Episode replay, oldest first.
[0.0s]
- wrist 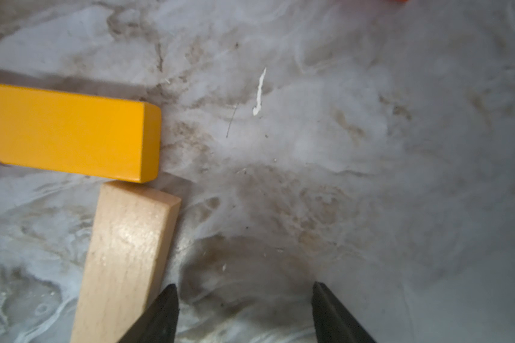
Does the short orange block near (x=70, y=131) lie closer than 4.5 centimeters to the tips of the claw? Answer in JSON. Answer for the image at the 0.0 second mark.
{"value": false}
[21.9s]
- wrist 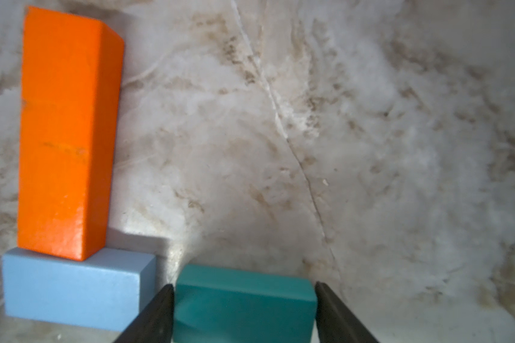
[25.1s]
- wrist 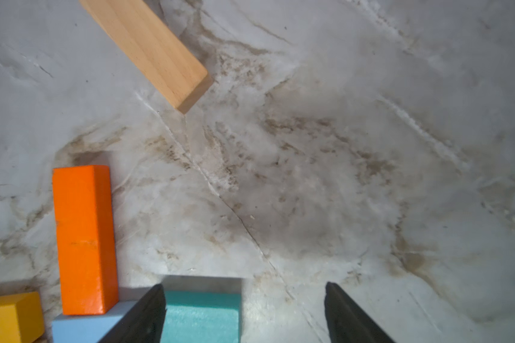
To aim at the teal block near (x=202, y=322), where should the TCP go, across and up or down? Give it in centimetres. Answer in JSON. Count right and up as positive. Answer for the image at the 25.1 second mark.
{"right_cm": -2.7, "up_cm": -4.0}
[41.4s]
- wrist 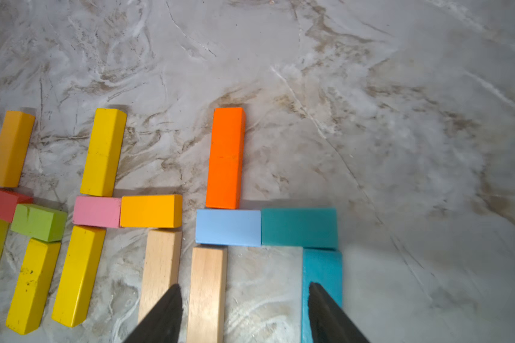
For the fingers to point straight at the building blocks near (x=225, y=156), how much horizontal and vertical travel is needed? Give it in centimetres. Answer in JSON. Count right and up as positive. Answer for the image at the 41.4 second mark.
{"right_cm": -2.0, "up_cm": 2.3}
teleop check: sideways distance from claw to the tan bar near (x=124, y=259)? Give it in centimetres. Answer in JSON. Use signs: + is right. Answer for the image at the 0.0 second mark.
{"right_cm": -5.1}
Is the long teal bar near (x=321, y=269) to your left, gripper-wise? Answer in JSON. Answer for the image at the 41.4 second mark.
{"value": false}
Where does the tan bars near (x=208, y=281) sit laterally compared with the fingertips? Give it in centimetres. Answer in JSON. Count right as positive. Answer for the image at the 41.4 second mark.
{"right_cm": -3.4}
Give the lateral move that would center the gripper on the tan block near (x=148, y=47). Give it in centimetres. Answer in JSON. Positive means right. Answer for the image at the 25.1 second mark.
{"right_cm": -6.0}
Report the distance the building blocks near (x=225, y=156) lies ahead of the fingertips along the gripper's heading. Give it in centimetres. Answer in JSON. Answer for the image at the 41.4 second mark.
{"value_cm": 11.2}
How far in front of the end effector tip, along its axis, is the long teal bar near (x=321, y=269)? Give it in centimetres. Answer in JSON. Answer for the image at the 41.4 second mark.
{"value_cm": 4.9}
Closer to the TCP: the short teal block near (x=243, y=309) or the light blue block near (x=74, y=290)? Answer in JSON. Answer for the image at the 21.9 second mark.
{"value": "short teal block"}
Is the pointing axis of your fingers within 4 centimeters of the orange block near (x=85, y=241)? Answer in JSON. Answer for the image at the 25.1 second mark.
{"value": false}
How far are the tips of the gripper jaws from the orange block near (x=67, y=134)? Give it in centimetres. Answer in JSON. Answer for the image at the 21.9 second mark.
{"value_cm": 9.8}
